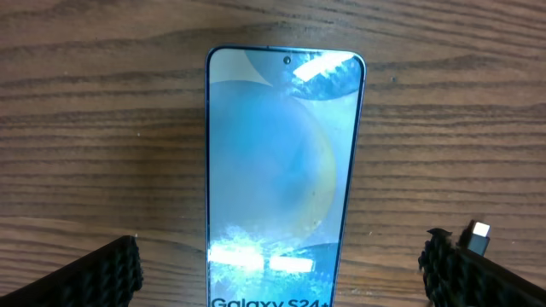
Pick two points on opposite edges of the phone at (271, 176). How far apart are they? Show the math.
True size ≈ 7.5 cm
Endpoints: (206, 176), (350, 176)
Size in pixels = 350 - 206 = 144 px
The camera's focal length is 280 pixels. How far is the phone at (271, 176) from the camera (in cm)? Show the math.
Depth = focal length × true size / size in pixels = 280 × 7.5 / 144 = 14.6 cm
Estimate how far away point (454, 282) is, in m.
0.084
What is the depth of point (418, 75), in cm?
14.2
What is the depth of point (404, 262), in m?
0.171
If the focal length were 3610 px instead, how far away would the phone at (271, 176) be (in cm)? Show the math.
Depth = focal length × true size / size in pixels = 3610 × 7.5 / 144 = 188.0 cm
